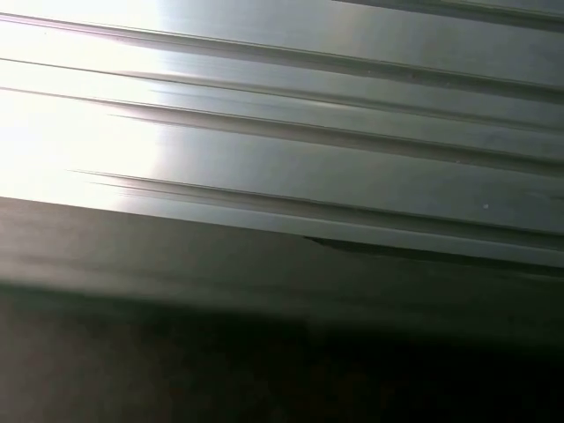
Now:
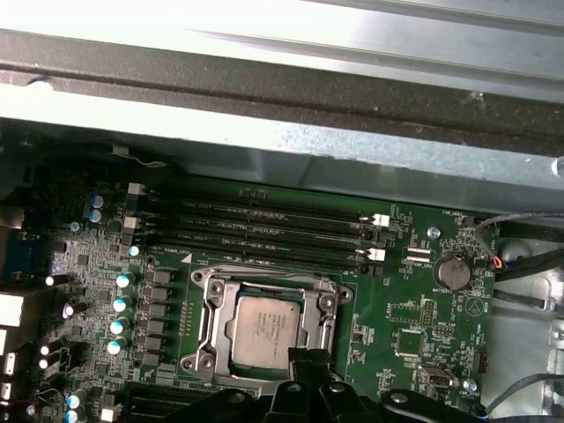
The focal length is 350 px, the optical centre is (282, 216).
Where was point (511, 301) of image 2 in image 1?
out of view
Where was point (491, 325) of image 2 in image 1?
out of view
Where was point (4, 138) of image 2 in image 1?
out of view
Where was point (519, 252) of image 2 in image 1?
out of view
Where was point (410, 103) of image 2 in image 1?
moved
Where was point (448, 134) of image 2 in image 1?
moved
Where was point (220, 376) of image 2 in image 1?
out of view
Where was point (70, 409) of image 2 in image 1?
out of view
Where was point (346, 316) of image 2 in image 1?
out of view
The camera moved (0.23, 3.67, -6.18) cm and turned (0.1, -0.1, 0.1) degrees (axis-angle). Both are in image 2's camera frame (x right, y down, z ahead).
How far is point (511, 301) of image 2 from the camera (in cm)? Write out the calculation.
Match in image 1: out of view, so can't triangulate
Estimated depth ~ 23.5 cm
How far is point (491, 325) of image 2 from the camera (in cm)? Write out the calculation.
Match in image 1: out of view, so can't triangulate
Estimated depth ~ 23.8 cm
